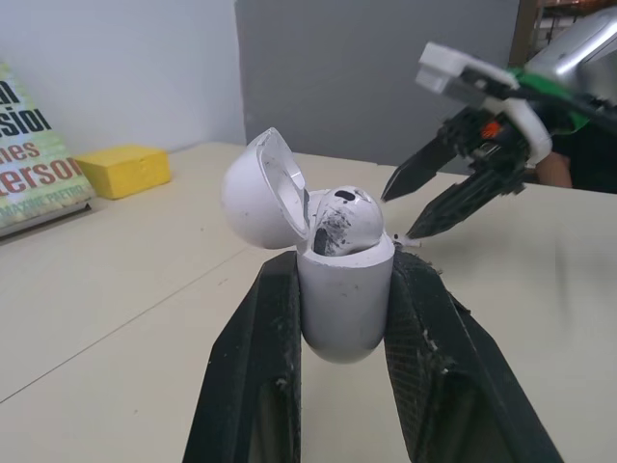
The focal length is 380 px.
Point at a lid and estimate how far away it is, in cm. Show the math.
Position in the image: (264, 195)
Edge pixels: (244, 152), (287, 246)
Size in the image = sqrt((287 - 244)^2 + (246 - 152)^2) = 103 px
True size: about 2.1 cm
Distance from the camera = focal length * true size / size in the image = 380 * 2.1 / 103 = 7.7 cm
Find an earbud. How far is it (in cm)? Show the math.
Position in the image: (350, 219)
Edge pixels: (315, 221), (383, 221)
Size in the image = 383 - 315 = 68 px
True size: about 1.4 cm
Distance from the camera = focal length * true size / size in the image = 380 * 1.4 / 68 = 7.8 cm
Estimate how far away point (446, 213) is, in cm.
25.7
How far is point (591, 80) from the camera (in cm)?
24.5
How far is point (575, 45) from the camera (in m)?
0.253
